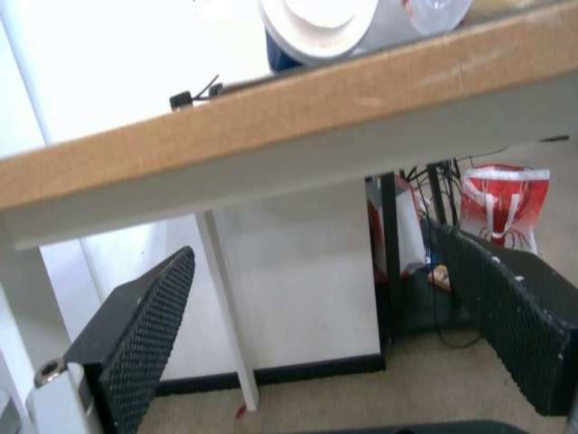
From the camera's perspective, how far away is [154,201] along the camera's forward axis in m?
0.18

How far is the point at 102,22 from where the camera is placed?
0.77 m

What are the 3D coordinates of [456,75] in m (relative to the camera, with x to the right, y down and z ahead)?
(0.076, -0.051, 0.132)

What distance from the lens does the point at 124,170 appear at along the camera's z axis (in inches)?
6.42

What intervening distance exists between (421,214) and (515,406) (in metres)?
0.70

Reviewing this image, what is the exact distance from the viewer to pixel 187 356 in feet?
3.45

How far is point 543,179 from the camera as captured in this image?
114.3 cm

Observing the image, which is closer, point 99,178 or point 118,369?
point 118,369

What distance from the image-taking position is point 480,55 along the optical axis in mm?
129

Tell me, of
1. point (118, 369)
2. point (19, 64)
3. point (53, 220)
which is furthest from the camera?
point (19, 64)

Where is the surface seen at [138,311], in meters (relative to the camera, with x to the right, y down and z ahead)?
(-0.040, 0.017, 0.078)

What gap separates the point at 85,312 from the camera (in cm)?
89.3

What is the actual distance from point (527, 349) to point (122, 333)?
10.3 centimetres

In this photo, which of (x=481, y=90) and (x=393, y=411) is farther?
(x=393, y=411)

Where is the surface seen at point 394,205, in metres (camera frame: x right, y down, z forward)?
(0.344, -0.048, 0.967)

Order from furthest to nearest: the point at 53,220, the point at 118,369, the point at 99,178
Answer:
1. the point at 53,220
2. the point at 99,178
3. the point at 118,369

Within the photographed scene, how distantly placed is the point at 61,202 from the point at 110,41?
77.3 cm

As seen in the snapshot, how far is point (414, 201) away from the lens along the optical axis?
111.2 centimetres

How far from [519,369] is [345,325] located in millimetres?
920

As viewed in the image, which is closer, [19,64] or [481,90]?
[481,90]

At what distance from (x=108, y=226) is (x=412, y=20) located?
0.23 metres

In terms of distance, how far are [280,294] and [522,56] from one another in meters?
0.86

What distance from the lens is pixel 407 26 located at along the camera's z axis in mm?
202
